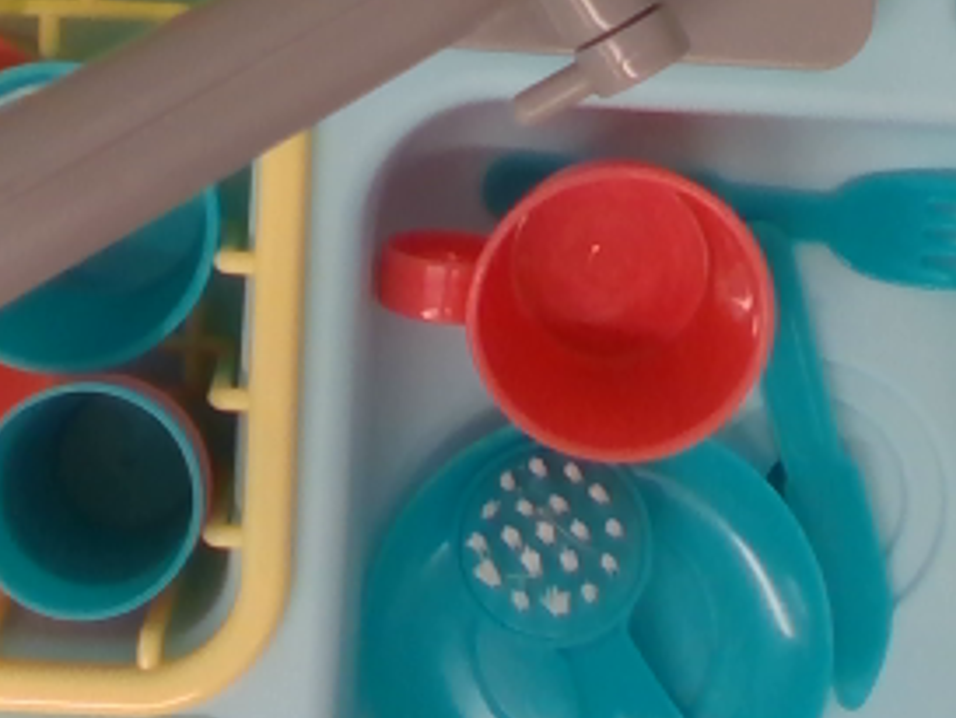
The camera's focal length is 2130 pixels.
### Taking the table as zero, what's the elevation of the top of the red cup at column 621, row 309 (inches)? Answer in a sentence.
Measured up from the table, the highest point of the red cup at column 621, row 309 is at 3.3 in.

